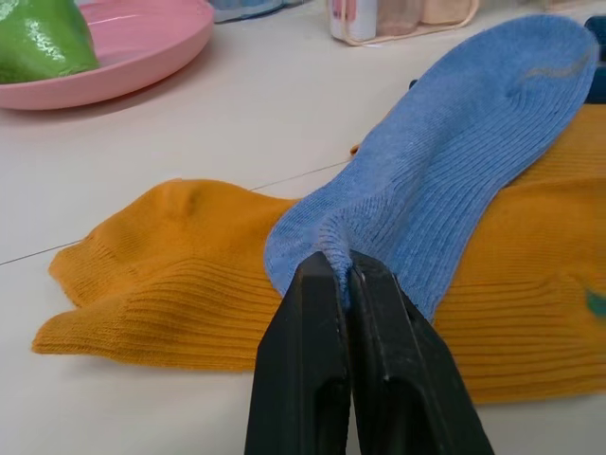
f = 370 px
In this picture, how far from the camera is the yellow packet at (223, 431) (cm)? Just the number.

not in the image

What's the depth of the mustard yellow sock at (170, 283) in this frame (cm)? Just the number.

11

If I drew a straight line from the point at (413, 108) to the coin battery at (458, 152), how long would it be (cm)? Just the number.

not in the image

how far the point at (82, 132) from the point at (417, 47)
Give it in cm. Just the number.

26

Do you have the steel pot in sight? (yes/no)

no

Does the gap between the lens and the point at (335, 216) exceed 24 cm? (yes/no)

no

